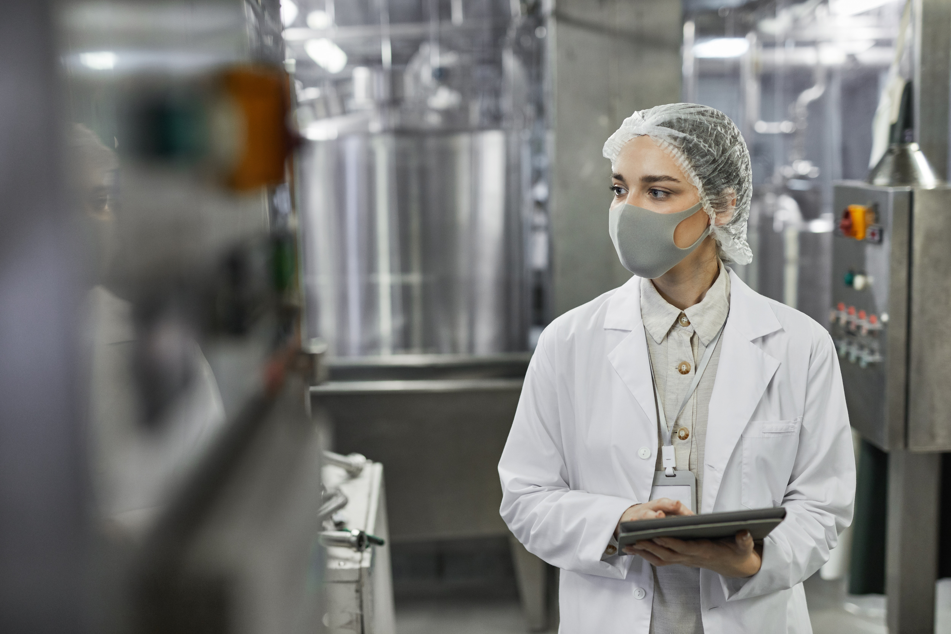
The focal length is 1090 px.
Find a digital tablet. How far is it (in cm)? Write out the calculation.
Position in the image: (703, 526)
Opposite edges: (617, 537), (785, 516)
Size in the image = √((785 - 617)² + (537 - 516)²) = 169 px
Physical size ≈ 22.6 cm
Depth = focal length · physical size / size in the image = 1090 · 22.6 / 169 = 145.8 cm
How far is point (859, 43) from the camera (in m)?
3.847
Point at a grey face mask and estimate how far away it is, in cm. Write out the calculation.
Position in the image: (649, 239)
Opposite edges: (608, 231), (696, 246)
Size in the image = √((696 - 608)² + (246 - 231)²) = 89 px
Physical size ≈ 13.3 cm
Depth = focal length · physical size / size in the image = 1090 · 13.3 / 89 = 162.9 cm
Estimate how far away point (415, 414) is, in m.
2.953
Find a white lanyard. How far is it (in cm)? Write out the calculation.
Position in the image: (660, 409)
Opposite edges: (664, 470), (725, 319)
Size in the image = √((725 - 664)² + (470 - 319)²) = 163 px
Physical size ≈ 24.1 cm
Depth = focal length · physical size / size in the image = 1090 · 24.1 / 163 = 161.2 cm
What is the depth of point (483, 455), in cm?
296.0
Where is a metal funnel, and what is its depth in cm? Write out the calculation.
Position in the image: (903, 168)
Opposite edges: (873, 167), (934, 171)
Size in the image = √((934 - 873)² + (171 - 167)²) = 61 px
Physical size ≈ 14.4 cm
Depth = focal length · physical size / size in the image = 1090 · 14.4 / 61 = 257.3 cm
